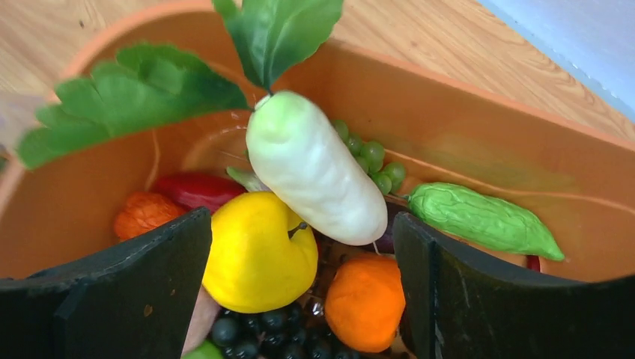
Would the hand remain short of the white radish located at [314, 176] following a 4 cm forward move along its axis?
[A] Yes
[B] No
[B]
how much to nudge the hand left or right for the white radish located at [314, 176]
right by 0.6 cm
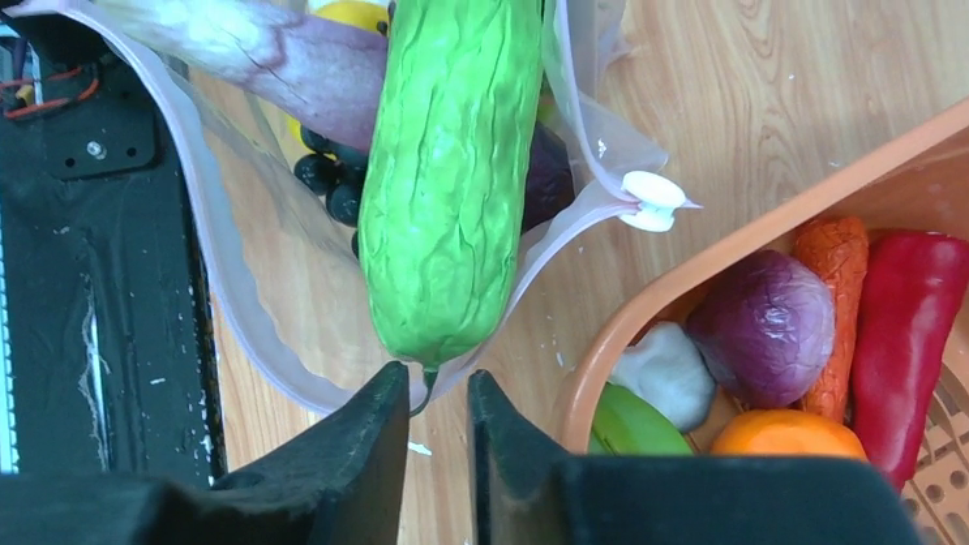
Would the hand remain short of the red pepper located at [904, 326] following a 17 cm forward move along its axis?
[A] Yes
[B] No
[B]
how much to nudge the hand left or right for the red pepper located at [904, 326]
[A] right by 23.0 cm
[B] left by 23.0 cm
[A]
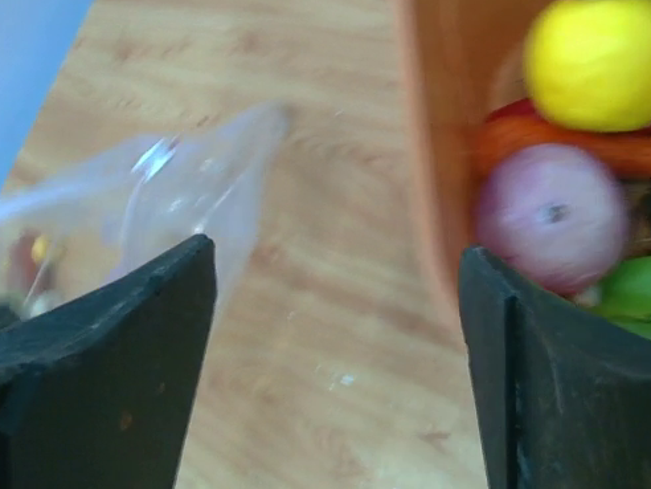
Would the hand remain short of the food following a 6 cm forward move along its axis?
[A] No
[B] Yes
[B]
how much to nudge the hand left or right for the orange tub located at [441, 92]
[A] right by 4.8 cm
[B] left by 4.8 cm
[A]
